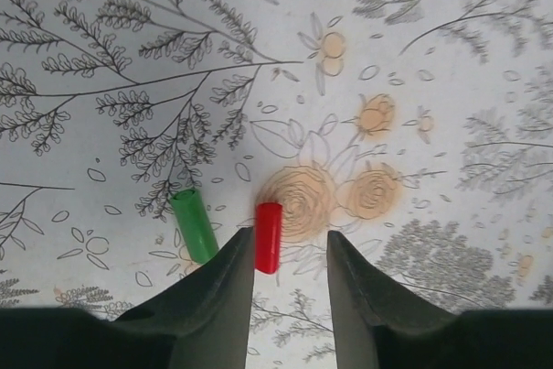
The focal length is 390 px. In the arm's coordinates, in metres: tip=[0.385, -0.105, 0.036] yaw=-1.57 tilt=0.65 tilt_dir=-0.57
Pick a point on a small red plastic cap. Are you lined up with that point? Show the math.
Small red plastic cap: pixel (269, 211)
Spot straight below the gripper: (271, 213)
Error right in the image ≈ -0.001 m
Error up in the image ≈ 0.001 m
Image right, in the arm's axes = (cos(yaw), sin(yaw)) = (cos(-1.57), sin(-1.57)) = (0.001, -1.000)
Image up, in the arm's axes = (-sin(yaw), cos(yaw)) = (1.000, 0.001)
Move = error right × image right + error up × image up = -0.001 × (0.001, -1.000) + 0.001 × (1.000, 0.001) = (0.001, 0.001) m
Target = tip + move = (0.385, -0.105) + (0.001, 0.001) = (0.386, -0.104) m
Length of the move = √(0.001² + 0.001²) = 0.001 m
Lined up (within 0.02 m)? 0.001 < 0.02, so yes
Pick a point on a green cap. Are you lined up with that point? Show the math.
Green cap: pixel (196, 229)
Spot straight below the gripper: (271, 213)
Error right in the image ≈ -0.033 m
Error up in the image ≈ -0.001 m
Image right, in the arm's axes = (cos(yaw), sin(yaw)) = (cos(-1.57), sin(-1.57)) = (0.001, -1.000)
Image up, in the arm's axes = (-sin(yaw), cos(yaw)) = (1.000, 0.001)
Move = error right × image right + error up × image up = -0.033 × (0.001, -1.000) + (-0.001) × (1.000, 0.001) = (-0.001, 0.033) m
Target = tip + move = (0.385, -0.105) + (-0.001, 0.033) = (0.384, -0.072) m
Length of the move = √((-0.001)² + 0.033²) = 0.033 m
Lined up (within 0.02 m)? 0.033 ≥ 0.02, so no
